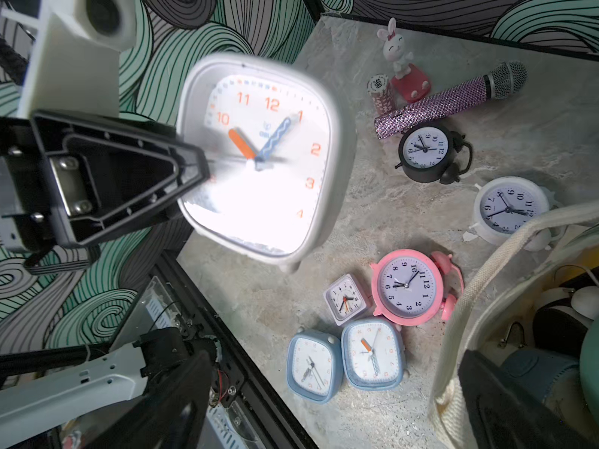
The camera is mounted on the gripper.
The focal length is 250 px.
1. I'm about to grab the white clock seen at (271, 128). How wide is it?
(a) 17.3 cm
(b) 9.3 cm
(b)
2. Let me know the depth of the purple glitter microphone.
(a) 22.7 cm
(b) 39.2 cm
(b)
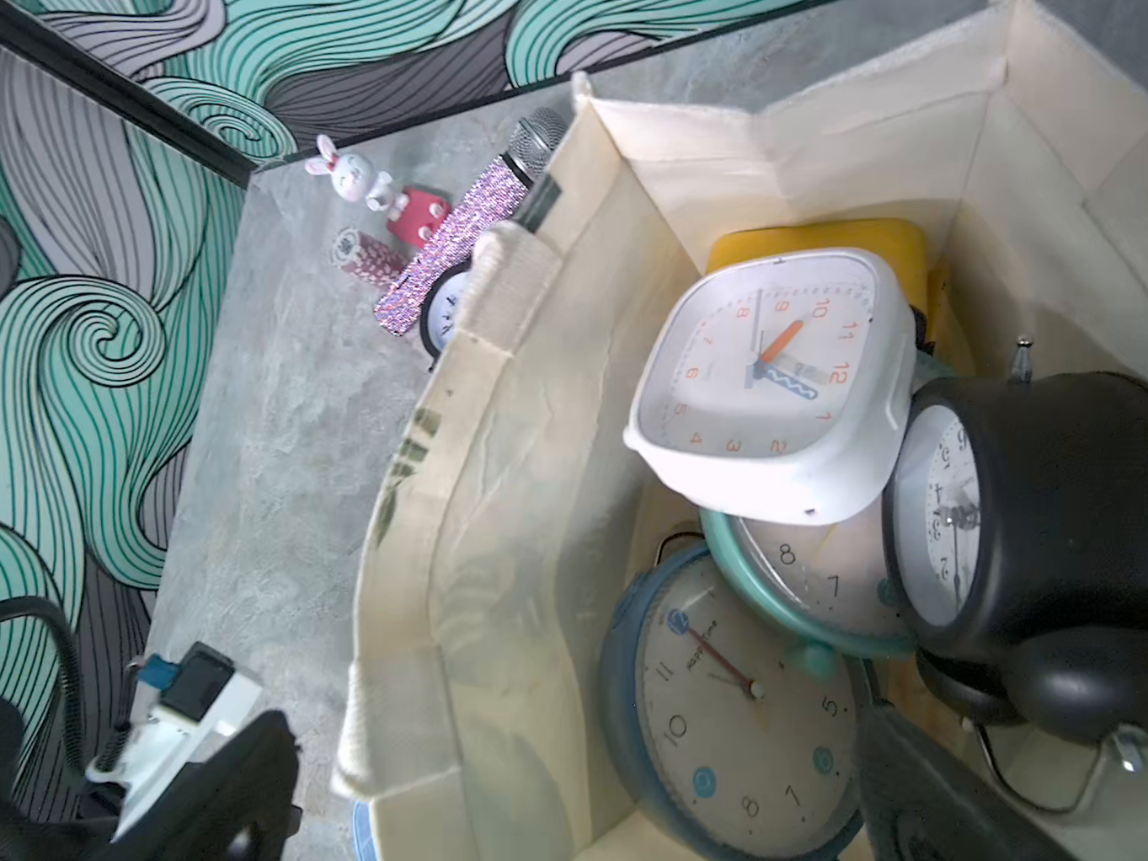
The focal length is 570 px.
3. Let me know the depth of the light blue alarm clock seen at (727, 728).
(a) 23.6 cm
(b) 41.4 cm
(a)
